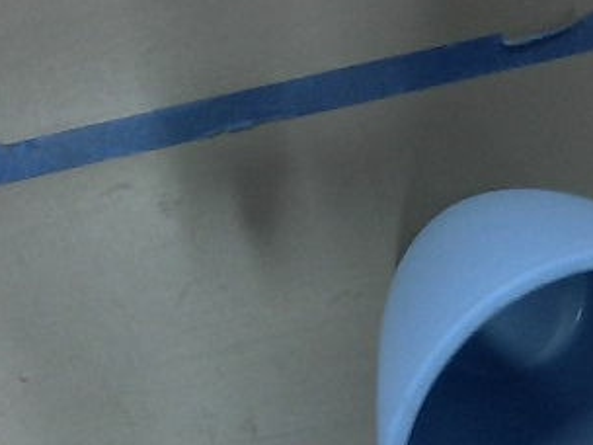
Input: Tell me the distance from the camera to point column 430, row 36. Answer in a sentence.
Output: Point column 430, row 36 is at a depth of 22.5 centimeters.
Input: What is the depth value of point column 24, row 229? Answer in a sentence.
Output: Looking through the camera, point column 24, row 229 is about 23.8 centimeters away.
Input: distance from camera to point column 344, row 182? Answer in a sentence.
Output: Point column 344, row 182 has a depth from the camera of 23.4 centimeters.
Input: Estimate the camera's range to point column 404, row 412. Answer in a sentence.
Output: The depth at point column 404, row 412 is 15.9 centimeters.
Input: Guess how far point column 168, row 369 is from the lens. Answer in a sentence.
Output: Measured from the camera, point column 168, row 369 is 24.6 centimeters away.
